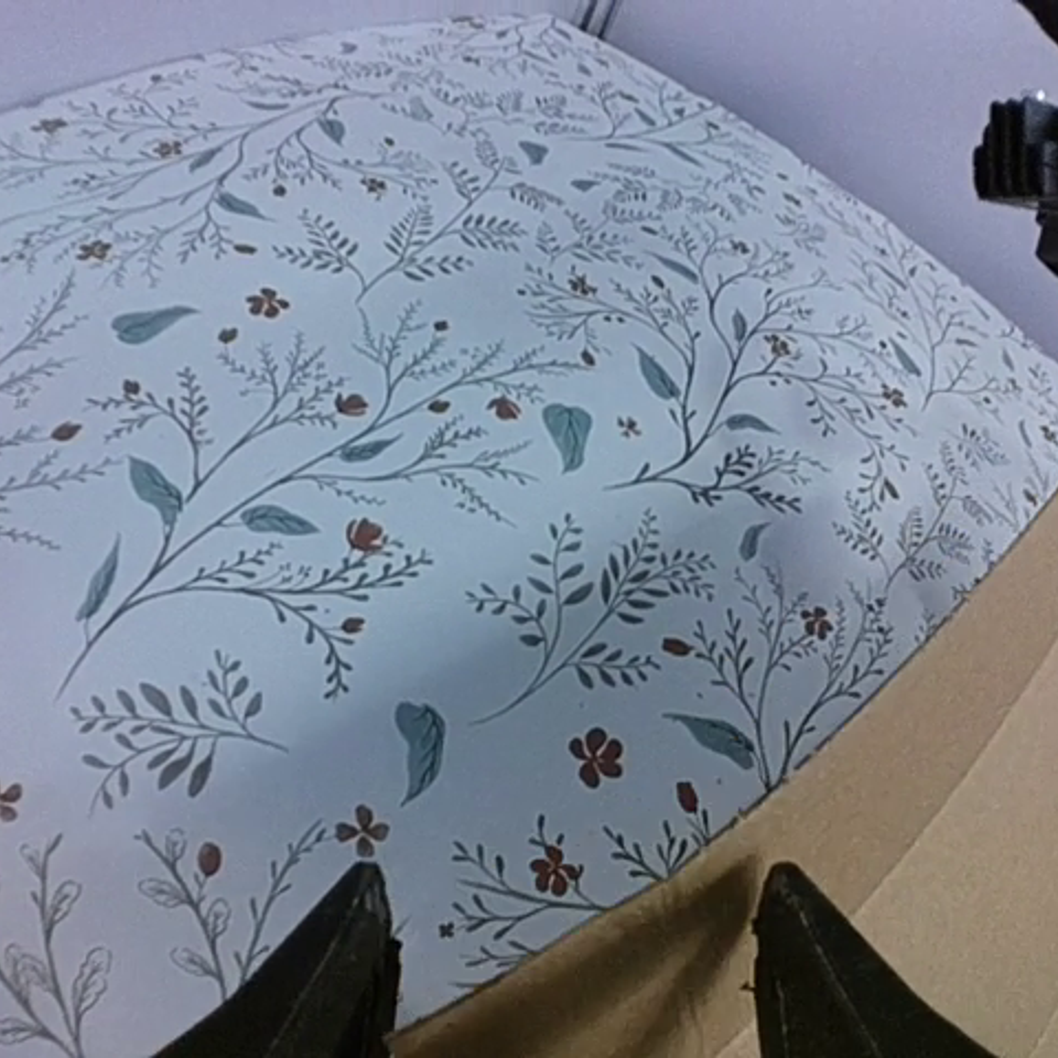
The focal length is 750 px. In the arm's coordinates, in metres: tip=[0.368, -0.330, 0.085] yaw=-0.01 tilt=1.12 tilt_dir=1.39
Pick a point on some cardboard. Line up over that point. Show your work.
Cardboard: pixel (988, 821)
Going straight down, the gripper lands at: (453, 949)
Gap right in the image ≈ 0.112 m
Gap up in the image ≈ 0.019 m
Image right, in the arm's axes = (cos(yaw), sin(yaw)) = (cos(-0.01), sin(-0.01)) = (1.000, -0.010)
Image up, in the arm's axes = (-sin(yaw), cos(yaw)) = (0.010, 1.000)
Move = gap right × image right + gap up × image up = 0.112 × (1.000, -0.010) + 0.019 × (0.010, 1.000) = (0.112, 0.018) m
New position = tip + move = (0.368, -0.330) + (0.112, 0.018) = (0.480, -0.312) m
Length of the move = √(0.112² + 0.018²) = 0.113 m
Lined up to begin with (within 0.02 m)? 0.113 ≥ 0.02, so no
